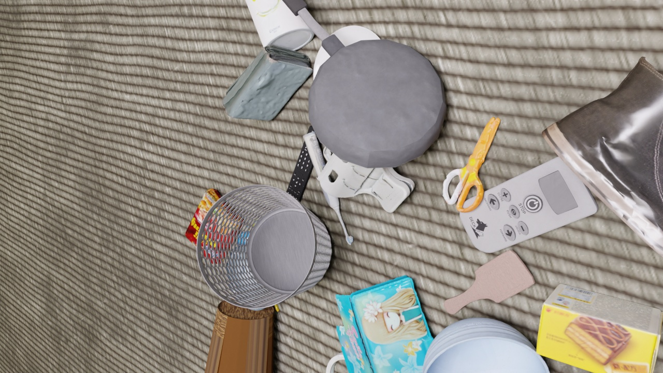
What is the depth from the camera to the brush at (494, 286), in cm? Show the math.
Edges: (446, 311), (525, 264)
Actual size parallel to the image plane: about 12.0 cm
Apparent size = sqrt((525 - 446)^2 + (311 - 264)^2) = 92 px
Focal length: about 480 px
Distance = focal length * actual size / apparent size = 480 * 12.0 / 92 = 62.6 cm
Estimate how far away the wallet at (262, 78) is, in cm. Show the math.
Edges: (296, 51), (238, 118)
Actual size parallel to the image plane: about 13.8 cm
Apparent size = sqrt((296 - 238)^2 + (118 - 51)^2) = 89 px
Distance = focal length * actual size / apparent size = 480 * 13.8 / 89 = 74.4 cm
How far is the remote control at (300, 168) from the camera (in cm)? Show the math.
Edges: (305, 142), (287, 192)
Actual size parallel to the image plane: about 8.7 cm
Apparent size = sqrt((305 - 287)^2 + (192 - 142)^2) = 53 px
Distance = focal length * actual size / apparent size = 480 * 8.7 / 53 = 78.8 cm
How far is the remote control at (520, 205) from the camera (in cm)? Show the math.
Edges: (467, 235), (582, 182)
Actual size parallel to the image plane: about 15.3 cm
Apparent size = sqrt((582 - 467)^2 + (235 - 182)^2) = 127 px
Distance = focal length * actual size / apparent size = 480 * 15.3 / 127 = 57.8 cm
